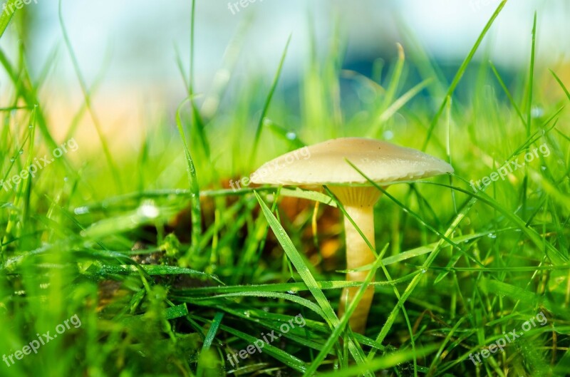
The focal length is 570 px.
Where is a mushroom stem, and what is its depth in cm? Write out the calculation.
Pixel: (357, 247)
Edge pixels: (357, 331), (358, 187)
Apparent size = √((358 − 357)² + (331 − 187)²) = 144 px
Physical size ≈ 3.9 cm
Distance = focal length × physical size / apparent size = 570 × 3.9 / 144 = 15.4 cm
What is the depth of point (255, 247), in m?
0.168
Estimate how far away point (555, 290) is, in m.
0.134
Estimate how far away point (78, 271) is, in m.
0.132
